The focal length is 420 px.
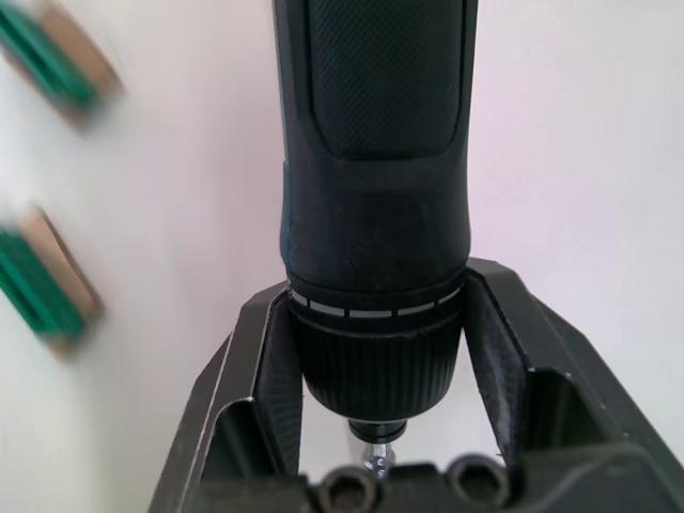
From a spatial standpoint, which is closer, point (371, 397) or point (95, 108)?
point (371, 397)

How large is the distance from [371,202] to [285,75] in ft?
0.080

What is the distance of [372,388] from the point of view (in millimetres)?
81

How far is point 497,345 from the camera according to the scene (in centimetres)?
6.9

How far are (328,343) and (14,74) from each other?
156 millimetres

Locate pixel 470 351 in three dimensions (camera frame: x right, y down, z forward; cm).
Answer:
(2.7, 2.0, 8.8)

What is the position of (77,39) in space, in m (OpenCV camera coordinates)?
(-0.088, -0.072, 0.137)

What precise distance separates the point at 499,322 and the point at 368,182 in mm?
31

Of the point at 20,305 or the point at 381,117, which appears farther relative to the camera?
the point at 20,305

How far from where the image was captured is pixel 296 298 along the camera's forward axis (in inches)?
3.14

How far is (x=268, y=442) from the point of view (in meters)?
0.064

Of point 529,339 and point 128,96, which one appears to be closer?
point 529,339

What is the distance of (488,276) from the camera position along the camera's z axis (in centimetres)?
7.8

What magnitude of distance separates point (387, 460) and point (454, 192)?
0.066 meters

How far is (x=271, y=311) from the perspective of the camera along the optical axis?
0.079 m

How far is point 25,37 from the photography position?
12.7 centimetres

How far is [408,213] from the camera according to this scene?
69 mm

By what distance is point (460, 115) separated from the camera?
69 mm

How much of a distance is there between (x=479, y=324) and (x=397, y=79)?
0.046 m

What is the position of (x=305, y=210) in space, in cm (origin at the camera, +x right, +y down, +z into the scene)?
(-0.6, -0.8, 7.2)
